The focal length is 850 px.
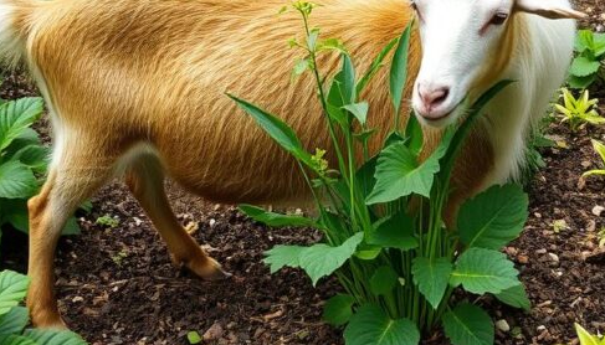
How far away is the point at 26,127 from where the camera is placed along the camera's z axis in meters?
3.67

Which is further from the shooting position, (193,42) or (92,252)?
(92,252)

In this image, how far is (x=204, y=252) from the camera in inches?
147

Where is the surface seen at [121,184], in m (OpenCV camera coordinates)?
(-0.91, 0.06, 4.37)

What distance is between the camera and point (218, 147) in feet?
10.4

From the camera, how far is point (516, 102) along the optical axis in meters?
2.93

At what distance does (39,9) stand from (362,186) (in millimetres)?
1477

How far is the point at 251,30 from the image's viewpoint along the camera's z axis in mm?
3119

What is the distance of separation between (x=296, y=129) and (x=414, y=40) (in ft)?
1.75

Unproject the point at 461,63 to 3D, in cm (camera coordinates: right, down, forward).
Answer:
(47, -32, 246)

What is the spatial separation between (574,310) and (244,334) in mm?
1258

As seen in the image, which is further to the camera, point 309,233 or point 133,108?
point 309,233

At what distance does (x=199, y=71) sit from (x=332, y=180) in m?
0.67

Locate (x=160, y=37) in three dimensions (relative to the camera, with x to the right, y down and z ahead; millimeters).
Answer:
(-515, -495, 3152)

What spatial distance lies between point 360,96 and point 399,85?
45cm

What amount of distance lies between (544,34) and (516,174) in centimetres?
74

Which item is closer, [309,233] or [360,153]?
[360,153]

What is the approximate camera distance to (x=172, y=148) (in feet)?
10.6

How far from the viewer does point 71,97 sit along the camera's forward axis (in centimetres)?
322

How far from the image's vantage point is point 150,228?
4.05m

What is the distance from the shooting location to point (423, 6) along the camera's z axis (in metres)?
2.57
